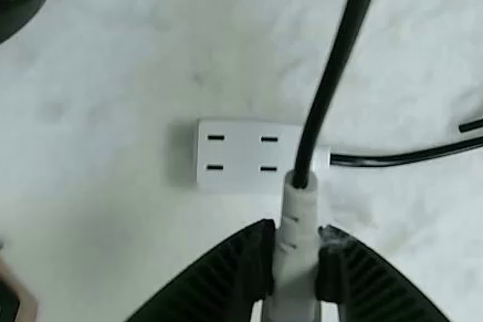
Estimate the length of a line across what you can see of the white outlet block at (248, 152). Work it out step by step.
Actual size ≈ 3.2 cm
Endpoints: (248, 121), (248, 191)
Size in the image = 191 − 121 = 70 px
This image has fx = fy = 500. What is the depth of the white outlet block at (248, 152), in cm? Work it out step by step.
Depth = focal length × actual size ÷ size in the image = 500 × 3.2 ÷ 70 = 22.9 cm
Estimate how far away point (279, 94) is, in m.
0.23
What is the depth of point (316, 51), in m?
0.23
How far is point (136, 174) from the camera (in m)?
0.22
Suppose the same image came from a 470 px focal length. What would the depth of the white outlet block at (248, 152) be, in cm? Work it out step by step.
Depth = focal length × actual size ÷ size in the image = 470 × 3.2 ÷ 70 = 21.5 cm
